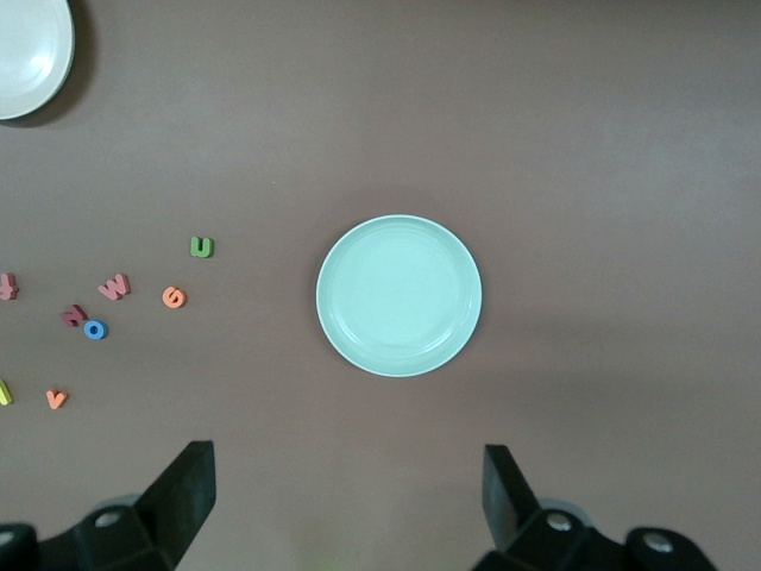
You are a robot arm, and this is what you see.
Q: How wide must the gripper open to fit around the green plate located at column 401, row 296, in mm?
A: 200 millimetres.
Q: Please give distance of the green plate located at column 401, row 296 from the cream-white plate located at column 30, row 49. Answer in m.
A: 0.510 metres.
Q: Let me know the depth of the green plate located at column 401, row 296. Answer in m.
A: 0.571 metres.
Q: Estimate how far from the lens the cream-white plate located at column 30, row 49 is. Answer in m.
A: 0.518 metres.
